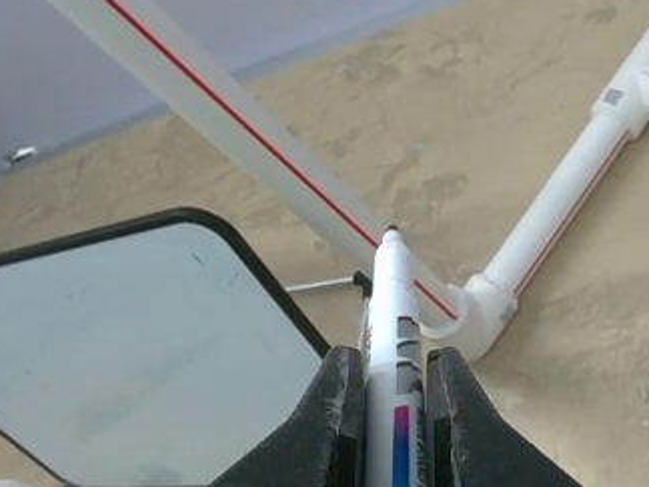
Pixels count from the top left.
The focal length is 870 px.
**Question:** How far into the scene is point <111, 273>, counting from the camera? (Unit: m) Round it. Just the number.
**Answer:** 0.41

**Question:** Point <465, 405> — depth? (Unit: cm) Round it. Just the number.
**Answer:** 12

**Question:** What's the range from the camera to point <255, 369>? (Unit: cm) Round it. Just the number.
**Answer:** 44

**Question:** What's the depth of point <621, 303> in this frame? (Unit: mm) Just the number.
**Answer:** 473

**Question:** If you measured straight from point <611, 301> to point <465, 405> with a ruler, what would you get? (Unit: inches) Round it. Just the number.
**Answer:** 15

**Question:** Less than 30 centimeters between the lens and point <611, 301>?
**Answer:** no

